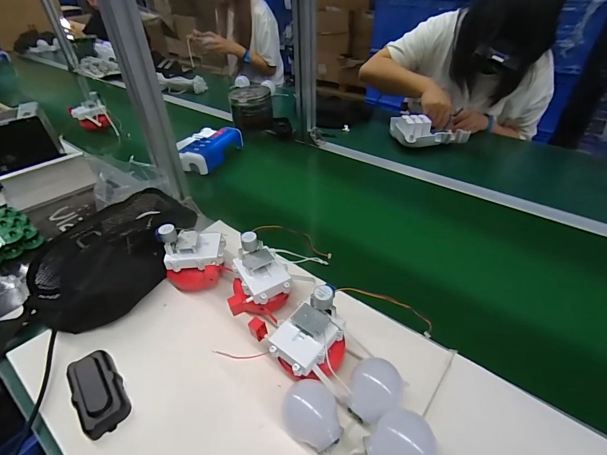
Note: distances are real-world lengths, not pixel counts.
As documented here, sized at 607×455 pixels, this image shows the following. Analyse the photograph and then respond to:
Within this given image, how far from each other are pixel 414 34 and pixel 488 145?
413mm

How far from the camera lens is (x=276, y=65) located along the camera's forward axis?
170.1 cm

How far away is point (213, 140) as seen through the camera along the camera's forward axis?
84.9 cm

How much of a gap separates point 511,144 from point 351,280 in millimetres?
685

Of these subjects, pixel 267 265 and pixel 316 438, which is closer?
pixel 316 438

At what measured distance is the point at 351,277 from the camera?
1080mm

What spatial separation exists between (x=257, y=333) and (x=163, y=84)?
131.7 cm

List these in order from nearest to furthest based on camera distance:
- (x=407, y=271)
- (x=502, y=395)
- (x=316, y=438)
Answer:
(x=316, y=438) → (x=502, y=395) → (x=407, y=271)

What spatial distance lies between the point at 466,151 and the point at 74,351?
1097 mm

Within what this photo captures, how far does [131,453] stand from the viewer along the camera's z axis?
0.374m

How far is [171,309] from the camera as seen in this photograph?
52.4 cm

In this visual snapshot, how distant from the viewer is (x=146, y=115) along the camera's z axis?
1.892 feet

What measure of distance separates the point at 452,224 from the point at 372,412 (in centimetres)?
65.1

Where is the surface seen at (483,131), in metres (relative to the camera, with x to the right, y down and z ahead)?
(0.551, -0.295, 1.017)

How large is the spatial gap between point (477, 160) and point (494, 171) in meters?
0.101

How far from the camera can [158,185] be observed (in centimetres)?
65.4

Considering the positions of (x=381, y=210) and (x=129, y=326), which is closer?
(x=129, y=326)

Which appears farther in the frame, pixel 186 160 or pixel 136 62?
pixel 186 160

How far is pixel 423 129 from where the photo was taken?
36.21 inches

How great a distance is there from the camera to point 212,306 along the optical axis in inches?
20.60

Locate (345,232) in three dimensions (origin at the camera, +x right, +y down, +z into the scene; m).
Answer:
(0.136, 0.015, 1.065)

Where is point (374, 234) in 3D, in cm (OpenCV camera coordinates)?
(22.3, 2.3, 103.7)

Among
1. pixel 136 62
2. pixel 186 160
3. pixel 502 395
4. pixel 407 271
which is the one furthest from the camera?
pixel 407 271
